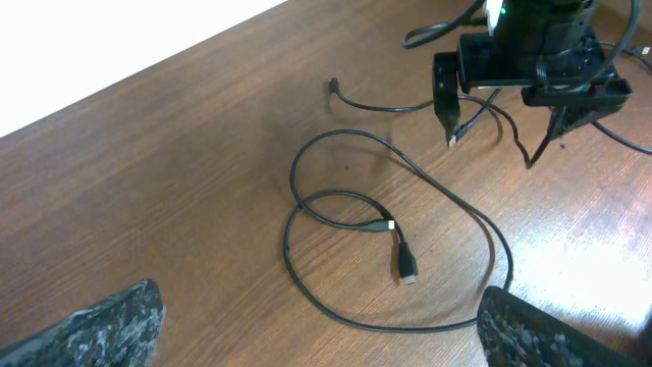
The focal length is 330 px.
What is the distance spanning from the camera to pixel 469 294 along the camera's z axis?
0.399 metres

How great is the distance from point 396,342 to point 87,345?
0.361 metres

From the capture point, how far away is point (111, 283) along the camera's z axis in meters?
0.376

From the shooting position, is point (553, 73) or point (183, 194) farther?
point (183, 194)

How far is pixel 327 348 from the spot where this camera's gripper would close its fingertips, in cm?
30.4

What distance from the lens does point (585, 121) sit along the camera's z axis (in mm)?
279

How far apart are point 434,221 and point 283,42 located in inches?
15.40

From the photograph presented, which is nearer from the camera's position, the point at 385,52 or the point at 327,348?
the point at 327,348

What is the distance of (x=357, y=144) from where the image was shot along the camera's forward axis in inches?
19.14

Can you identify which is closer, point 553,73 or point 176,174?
point 553,73

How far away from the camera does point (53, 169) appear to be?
43.6 cm

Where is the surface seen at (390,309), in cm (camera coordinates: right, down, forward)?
(7.4, 14.6, 38.5)

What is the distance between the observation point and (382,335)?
1.218 feet

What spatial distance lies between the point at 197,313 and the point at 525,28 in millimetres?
406

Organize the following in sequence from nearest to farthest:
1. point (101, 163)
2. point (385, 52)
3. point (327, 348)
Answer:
point (327, 348) → point (101, 163) → point (385, 52)

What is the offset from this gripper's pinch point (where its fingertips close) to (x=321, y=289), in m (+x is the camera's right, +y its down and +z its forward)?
(-0.005, 0.090, 0.295)

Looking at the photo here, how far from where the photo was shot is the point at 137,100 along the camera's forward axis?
0.496 metres

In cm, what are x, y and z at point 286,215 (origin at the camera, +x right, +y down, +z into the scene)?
(-5.2, 4.1, 42.9)

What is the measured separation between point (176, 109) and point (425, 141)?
0.376 meters

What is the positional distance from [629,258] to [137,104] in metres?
0.722

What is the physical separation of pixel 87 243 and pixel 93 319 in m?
0.409

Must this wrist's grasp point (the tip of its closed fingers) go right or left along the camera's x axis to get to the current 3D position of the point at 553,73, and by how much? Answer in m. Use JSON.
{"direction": "right", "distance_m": 0.172}

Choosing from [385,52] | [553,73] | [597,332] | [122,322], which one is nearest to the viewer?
[122,322]

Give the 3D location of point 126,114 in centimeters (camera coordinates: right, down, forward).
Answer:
(-29.4, -10.2, 48.3)

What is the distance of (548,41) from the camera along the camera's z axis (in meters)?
0.230

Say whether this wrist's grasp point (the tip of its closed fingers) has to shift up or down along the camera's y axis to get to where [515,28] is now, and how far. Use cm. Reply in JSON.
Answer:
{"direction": "up", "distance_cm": 14.5}

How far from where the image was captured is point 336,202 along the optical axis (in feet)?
1.450
